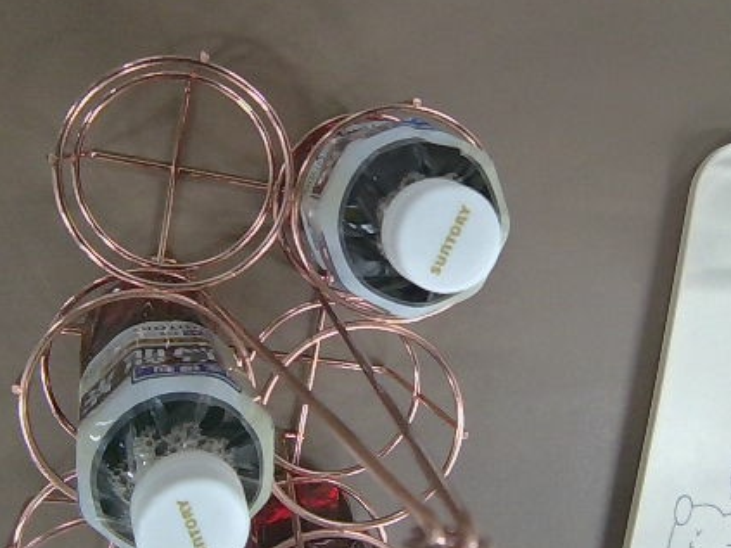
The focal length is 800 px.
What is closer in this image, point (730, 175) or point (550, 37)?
point (550, 37)

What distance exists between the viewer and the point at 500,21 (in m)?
0.433

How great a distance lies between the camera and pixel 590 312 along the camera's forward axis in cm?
46.8

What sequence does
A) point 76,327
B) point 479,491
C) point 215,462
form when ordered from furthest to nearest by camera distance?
1. point 479,491
2. point 76,327
3. point 215,462

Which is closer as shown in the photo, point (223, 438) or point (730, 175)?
point (223, 438)

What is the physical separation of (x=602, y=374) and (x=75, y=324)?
0.295 m

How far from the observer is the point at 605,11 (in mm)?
446

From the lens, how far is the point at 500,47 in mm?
435

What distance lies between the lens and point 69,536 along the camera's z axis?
16.37 inches

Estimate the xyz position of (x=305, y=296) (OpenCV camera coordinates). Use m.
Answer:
(-0.032, 0.012, 0.428)

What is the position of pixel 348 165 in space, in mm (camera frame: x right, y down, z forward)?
(-6, -40, 295)

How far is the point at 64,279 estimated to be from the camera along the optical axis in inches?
15.70

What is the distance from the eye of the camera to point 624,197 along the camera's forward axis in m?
0.463

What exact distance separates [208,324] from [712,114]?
314mm

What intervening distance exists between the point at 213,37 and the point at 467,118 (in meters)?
0.141

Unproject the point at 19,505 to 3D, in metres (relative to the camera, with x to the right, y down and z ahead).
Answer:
(-0.175, 0.117, 0.408)

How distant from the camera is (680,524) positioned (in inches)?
19.61

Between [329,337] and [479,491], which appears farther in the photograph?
[479,491]

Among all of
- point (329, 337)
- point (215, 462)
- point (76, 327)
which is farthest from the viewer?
point (329, 337)

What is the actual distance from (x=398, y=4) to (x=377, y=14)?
0.013 meters

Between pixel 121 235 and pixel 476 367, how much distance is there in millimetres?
205

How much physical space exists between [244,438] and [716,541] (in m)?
0.378

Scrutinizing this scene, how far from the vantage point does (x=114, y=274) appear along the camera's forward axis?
0.383 meters
